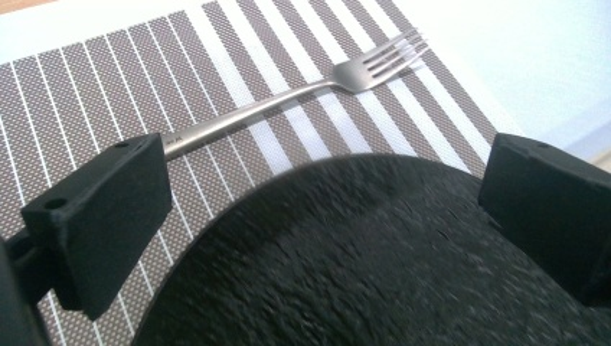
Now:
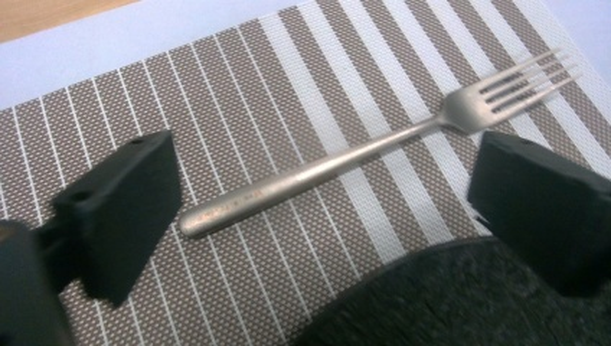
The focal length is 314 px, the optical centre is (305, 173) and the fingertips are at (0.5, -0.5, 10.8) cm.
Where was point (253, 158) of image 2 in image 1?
[174, 109]
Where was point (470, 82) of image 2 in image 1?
[356, 56]
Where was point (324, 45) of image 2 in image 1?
[239, 28]
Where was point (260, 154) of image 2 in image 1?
[180, 107]
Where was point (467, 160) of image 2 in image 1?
[353, 113]
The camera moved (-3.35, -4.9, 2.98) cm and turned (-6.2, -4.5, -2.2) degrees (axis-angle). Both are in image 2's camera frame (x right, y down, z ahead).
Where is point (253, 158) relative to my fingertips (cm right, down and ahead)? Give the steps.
In image 1: (174, 109)
Lens distortion: small
Without the rotation = (174, 109) rotated by (6.2, 4.5, 2.2) degrees = (202, 71)
Shift in y = 71 − 158 = -87 px
Pixels from centre = 71 − 173 = -102 px
Depth = (focal length × move down − pixels from centre × move ahead) ÷ shift = (314 × (-4.9) − (-102) × 2.98) ÷ (-87) = (-1538.6 − (-303.96)) ÷ (-87) = -1234.64 ÷ (-87) = 14.2 cm
Right of the camera = (x − centre x) × depth ÷ focal length = (253 − 305) × 14.2 ÷ 314 = -2.4 cm
Down from the camera = (y − centre y) × depth ÷ focal length = (158 − 173) × 14.2 ÷ 314 = -0.7 cm
From the fingertips = (right, down, depth) − fingertips = (-2.4, -0.7, 14.2) − (0.5, -0.5, 10.8) = (-2.9, -0.2, 3.4) cm
Between the fingers? no
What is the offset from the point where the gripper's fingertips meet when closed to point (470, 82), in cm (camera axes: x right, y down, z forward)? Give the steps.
In image 1: (356, 56)
Lens distortion: small
Without the rotation = (356, 56) rotated by (6.2, 4.5, 2.2) degrees = (390, 16)
Shift in x = 390 − 470 = -80 px
Pixels from centre = 390 − 305 = 85 px
Depth = (focal length × move right − pixels from centre × move ahead) ÷ shift = (314 × (-3.35) − 85 × 2.98) ÷ (-80) = (-1051.9 − 253.3) ÷ (-80) = -1305.2 ÷ (-80) = 16.3 cm
Right of the camera = (x − centre x) × depth ÷ focal length = (470 − 305) × 16.3 ÷ 314 = 8.6 cm
Down from the camera = (y − centre y) × depth ÷ focal length = (82 − 173) × 16.3 ÷ 314 = -4.7 cm
From the fingertips = (right, down, depth) − fingertips = (8.6, -4.7, 16.3) − (0.5, -0.5, 10.8) = (8.1, -4.2, 5.5) cm
Between the fingers? no
